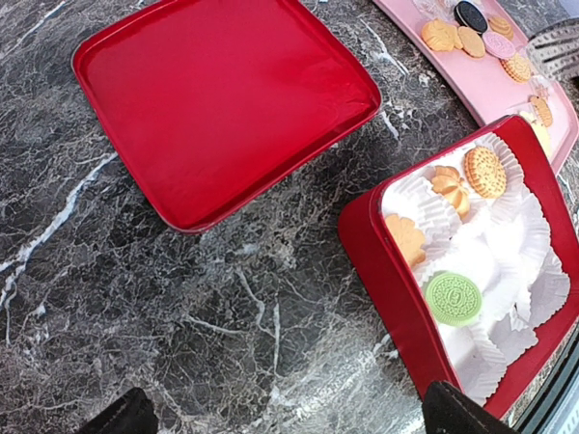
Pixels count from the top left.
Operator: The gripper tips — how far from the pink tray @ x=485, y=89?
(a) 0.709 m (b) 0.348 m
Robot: b
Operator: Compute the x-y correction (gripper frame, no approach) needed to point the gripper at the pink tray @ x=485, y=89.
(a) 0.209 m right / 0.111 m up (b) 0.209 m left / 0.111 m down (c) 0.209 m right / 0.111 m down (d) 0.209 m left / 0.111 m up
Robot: a
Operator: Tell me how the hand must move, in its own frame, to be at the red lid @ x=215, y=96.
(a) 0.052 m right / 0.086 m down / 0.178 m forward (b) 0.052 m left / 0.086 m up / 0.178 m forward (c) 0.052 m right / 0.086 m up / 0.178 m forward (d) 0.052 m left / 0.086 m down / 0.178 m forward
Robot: b
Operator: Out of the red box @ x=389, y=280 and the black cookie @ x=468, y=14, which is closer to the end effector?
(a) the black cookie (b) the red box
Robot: b
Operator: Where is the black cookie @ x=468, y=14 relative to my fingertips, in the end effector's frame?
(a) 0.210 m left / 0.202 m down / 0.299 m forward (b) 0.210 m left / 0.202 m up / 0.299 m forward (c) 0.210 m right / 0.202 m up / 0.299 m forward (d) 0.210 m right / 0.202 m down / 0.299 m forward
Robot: c
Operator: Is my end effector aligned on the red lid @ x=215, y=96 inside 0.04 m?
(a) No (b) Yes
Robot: a
